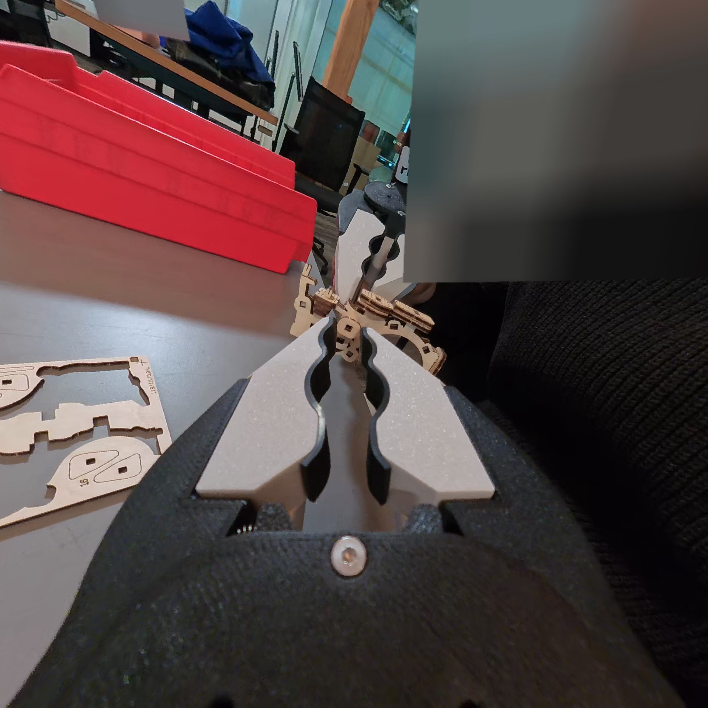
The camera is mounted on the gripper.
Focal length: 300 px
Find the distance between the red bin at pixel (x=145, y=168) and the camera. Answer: 27.7 centimeters
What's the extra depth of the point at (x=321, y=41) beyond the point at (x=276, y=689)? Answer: 388.5 centimeters
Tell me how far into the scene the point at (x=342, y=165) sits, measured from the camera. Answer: 228.7 centimeters
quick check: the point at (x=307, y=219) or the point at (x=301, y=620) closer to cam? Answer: the point at (x=301, y=620)
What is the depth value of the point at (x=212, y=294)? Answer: 29.3 centimeters
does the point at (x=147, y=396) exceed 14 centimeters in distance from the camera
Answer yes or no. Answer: yes
